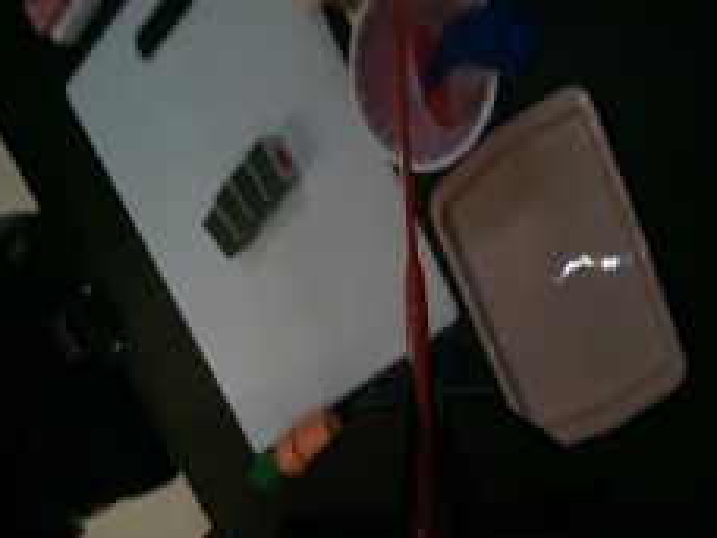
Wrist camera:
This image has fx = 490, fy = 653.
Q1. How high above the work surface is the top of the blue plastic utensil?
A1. 15.7 cm

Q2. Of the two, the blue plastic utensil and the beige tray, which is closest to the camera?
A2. the blue plastic utensil

